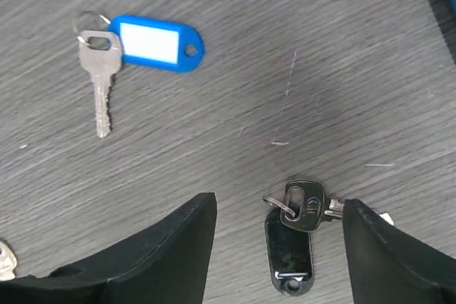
Input: If the blue-tagged key at (167,45) were pushed farther away from the gripper in the camera view, which side of the gripper would it end up on, right or left?
Output: left
Input: To crop this photo so the blue-tagged key at (167,45) is cut out but the black-tagged key at (289,255) stays in, which side should be trimmed: right or left?
Output: left
